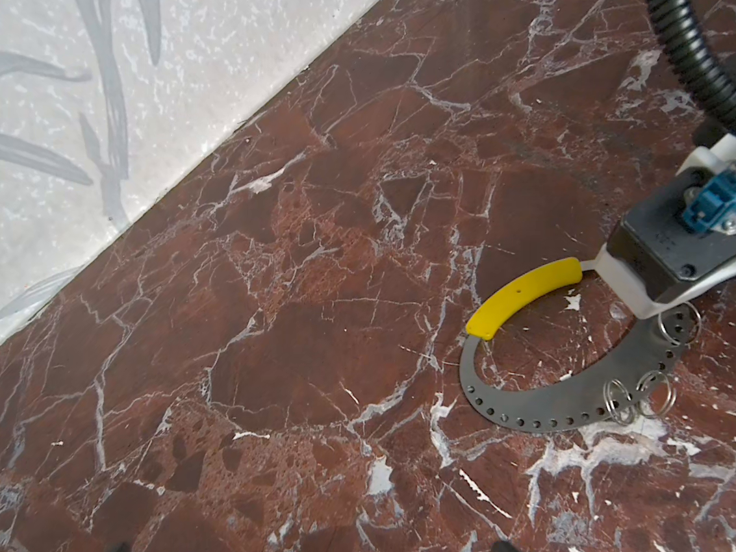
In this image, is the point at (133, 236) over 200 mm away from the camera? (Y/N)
Y
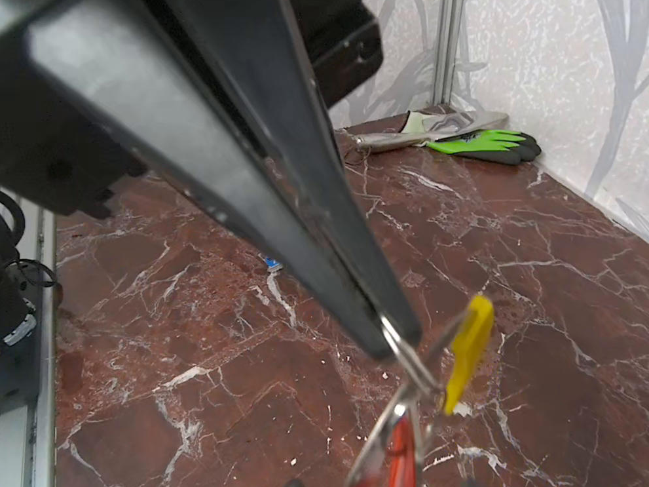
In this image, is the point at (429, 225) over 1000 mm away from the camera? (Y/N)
N
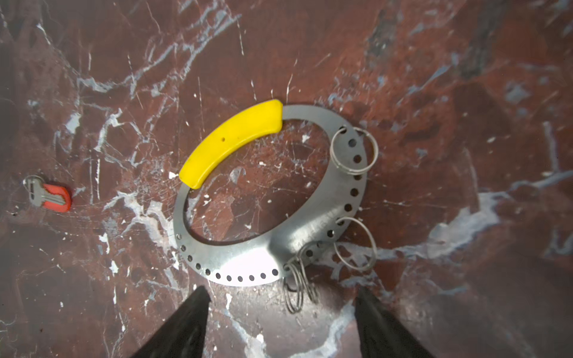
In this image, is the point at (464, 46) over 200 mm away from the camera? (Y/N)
N
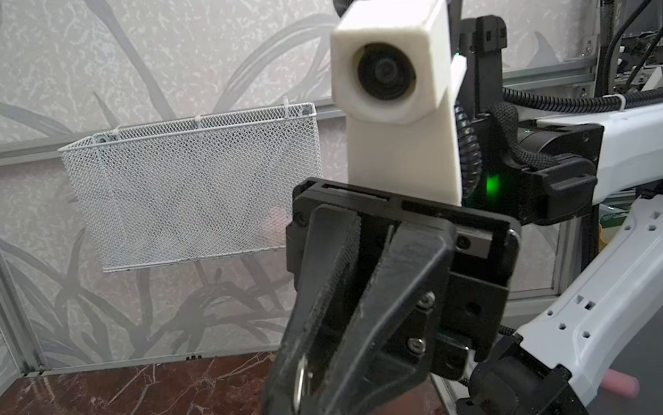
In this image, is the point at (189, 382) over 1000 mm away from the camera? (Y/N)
N
